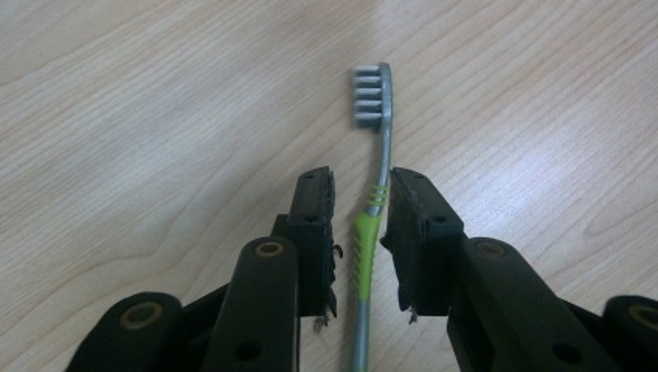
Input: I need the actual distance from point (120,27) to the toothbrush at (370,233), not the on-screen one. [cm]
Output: Straight line: 15.1 centimetres.
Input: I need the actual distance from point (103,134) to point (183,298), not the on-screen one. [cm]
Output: Straight line: 8.5 centimetres.
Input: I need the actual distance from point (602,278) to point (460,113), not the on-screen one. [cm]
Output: Straight line: 10.3 centimetres.
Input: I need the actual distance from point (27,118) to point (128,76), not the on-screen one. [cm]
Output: Straight line: 5.0 centimetres.
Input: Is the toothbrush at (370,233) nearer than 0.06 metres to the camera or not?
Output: No.
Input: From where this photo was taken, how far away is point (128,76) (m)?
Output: That's 0.157 metres.
